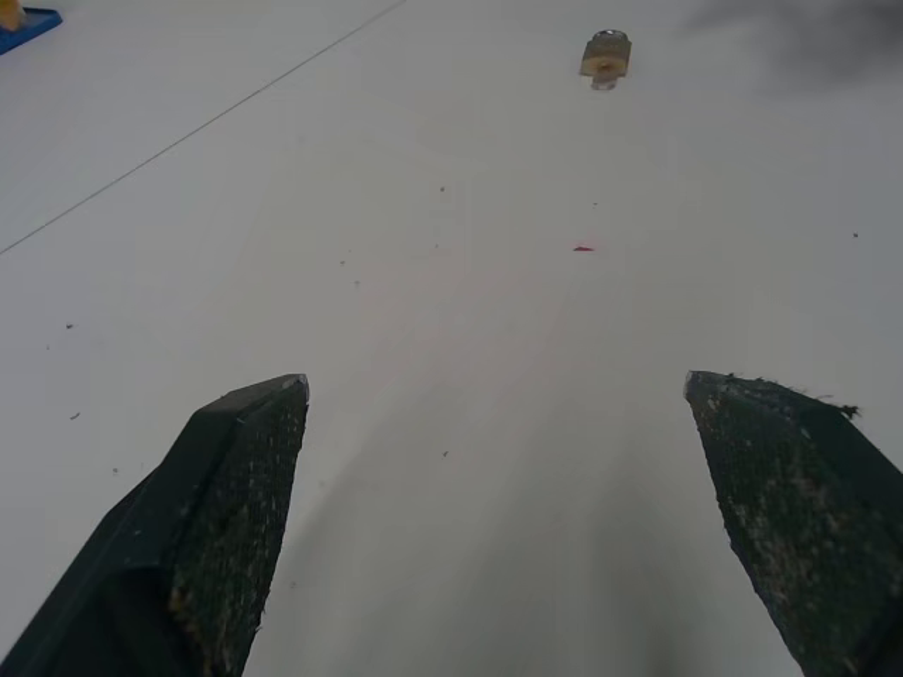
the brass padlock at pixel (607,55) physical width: 24 mm
